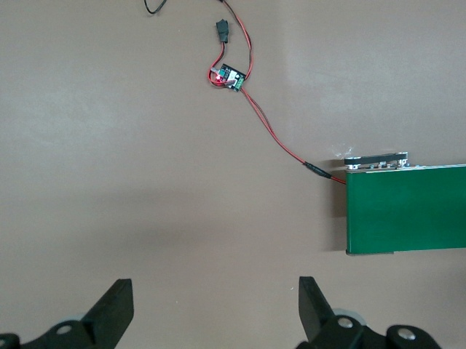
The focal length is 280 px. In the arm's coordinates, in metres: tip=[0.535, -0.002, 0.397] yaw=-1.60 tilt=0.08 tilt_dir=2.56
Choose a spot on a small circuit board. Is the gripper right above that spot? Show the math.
Small circuit board: pixel (234, 78)
Where the gripper would land: (239, 176)
Error right in the image: about -0.006 m
Error up in the image: about 0.187 m
Image right, in the arm's axes = (cos(yaw), sin(yaw)) = (cos(-1.60), sin(-1.60)) = (-0.029, -1.000)
Image up, in the arm's axes = (-sin(yaw), cos(yaw)) = (1.000, -0.029)
Move = error right * image right + error up * image up = -0.006 * (-0.029, -1.000) + 0.187 * (1.000, -0.029) = (0.187, 0.001) m
Goal = tip + move = (0.535, -0.002) + (0.187, 0.001) = (0.722, -0.001) m
Distance to move = sqrt(0.187^2 + 0.001^2) = 0.187 m
Lined up (within 0.02 m)? 0.187 >= 0.02, so no
